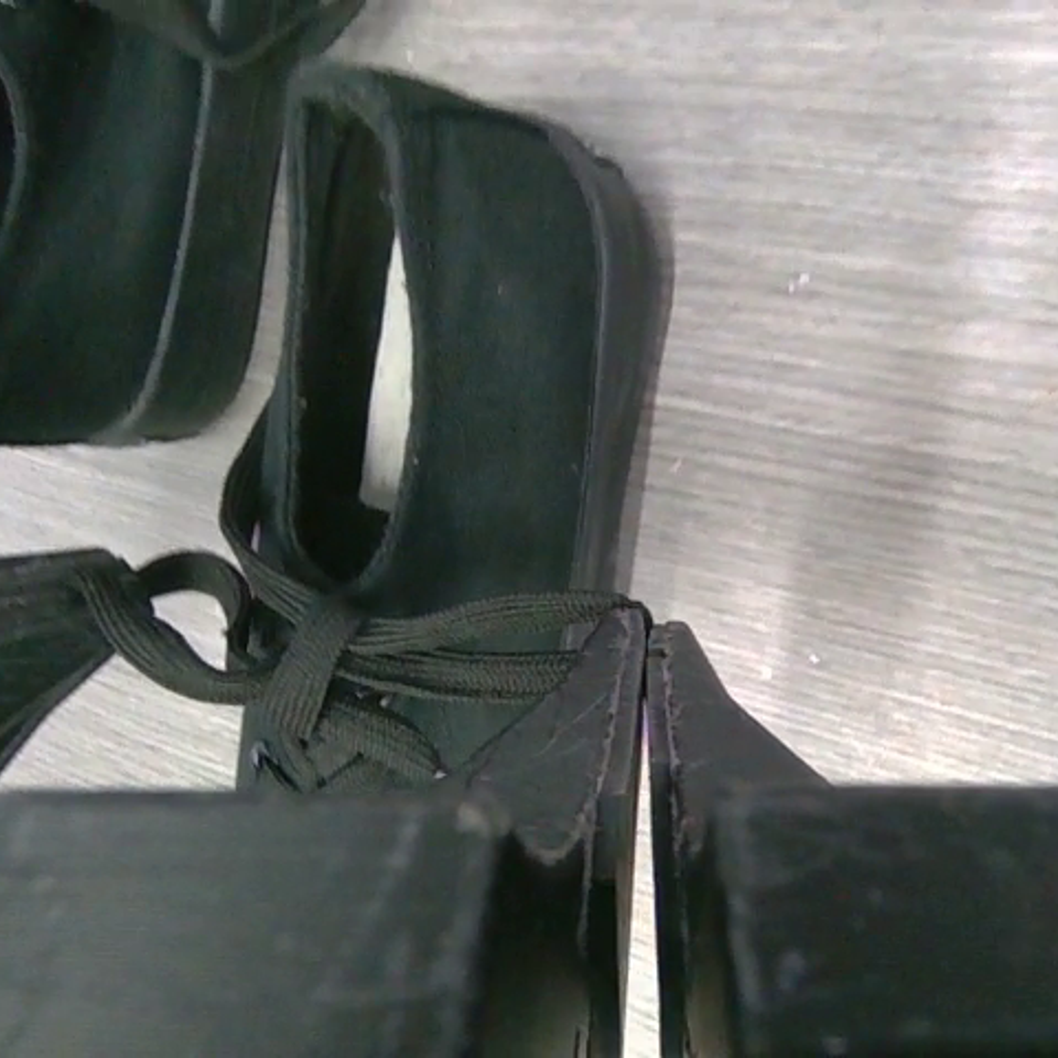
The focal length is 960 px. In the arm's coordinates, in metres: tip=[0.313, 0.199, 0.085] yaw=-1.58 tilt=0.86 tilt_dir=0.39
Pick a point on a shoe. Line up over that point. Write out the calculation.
Shoe: pixel (62, 298)
Spot straight below the gripper: (776, 578)
Offset right in the picture ~ -0.158 m
Offset up in the picture ~ 0.063 m
Picture right, in the arm's axes = (cos(yaw), sin(yaw)) = (cos(-1.58), sin(-1.58)) = (-0.009, -1.000)
Picture up, in the arm's axes = (-sin(yaw), cos(yaw)) = (1.000, -0.009)
Move = offset right * picture right + offset up * picture up = -0.158 * (-0.009, -1.000) + 0.063 * (1.000, -0.009) = (0.064, 0.157) m
New position = tip + move = (0.313, 0.199) + (0.064, 0.157) = (0.377, 0.356) m
Length of the move = sqrt(0.064**2 + 0.157**2) = 0.170 m
Lined up before moving (within 0.02 m)? 0.170 >= 0.02, so no
